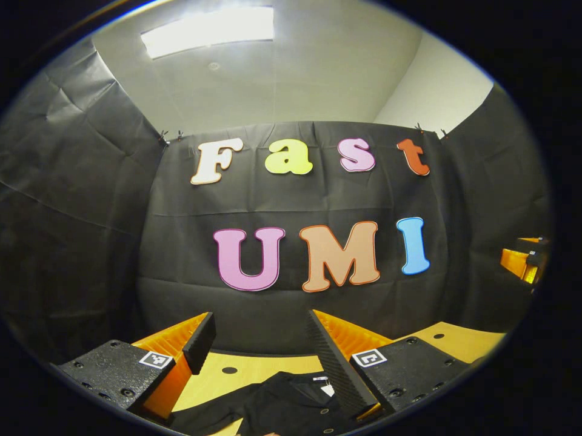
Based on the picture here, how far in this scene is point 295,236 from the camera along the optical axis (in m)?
0.75

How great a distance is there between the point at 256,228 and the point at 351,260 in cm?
40.8

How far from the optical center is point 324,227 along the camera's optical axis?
747 millimetres

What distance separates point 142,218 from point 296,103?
1.88 metres

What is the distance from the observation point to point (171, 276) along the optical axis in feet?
2.24

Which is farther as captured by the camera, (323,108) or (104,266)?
(323,108)

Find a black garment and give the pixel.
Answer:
[291, 402]

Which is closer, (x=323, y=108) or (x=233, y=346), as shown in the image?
(x=233, y=346)

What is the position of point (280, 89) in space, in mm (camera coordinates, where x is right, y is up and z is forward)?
(-41, 1434, 1491)

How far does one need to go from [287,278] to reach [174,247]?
52.1 centimetres

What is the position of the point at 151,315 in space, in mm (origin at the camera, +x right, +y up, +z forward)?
(-609, -516, 593)

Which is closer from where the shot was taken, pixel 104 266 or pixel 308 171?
pixel 104 266

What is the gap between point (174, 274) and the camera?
68.9 centimetres

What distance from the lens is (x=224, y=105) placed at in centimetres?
154.4

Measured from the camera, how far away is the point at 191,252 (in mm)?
738

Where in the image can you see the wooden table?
(243, 372)

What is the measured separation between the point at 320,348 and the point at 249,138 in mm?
1109

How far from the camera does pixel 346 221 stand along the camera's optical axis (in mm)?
754

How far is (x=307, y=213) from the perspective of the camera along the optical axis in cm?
78.1
